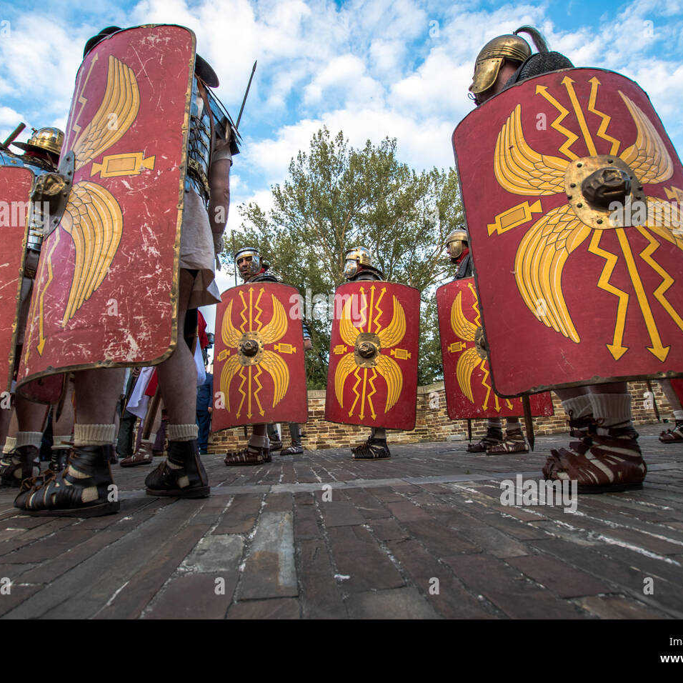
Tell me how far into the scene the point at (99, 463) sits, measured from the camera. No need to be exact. 1.2 metres
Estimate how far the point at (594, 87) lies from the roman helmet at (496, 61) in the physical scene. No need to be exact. 0.5 metres
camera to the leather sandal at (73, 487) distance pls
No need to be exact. 1.2 metres
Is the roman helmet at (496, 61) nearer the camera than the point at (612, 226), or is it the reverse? the point at (612, 226)
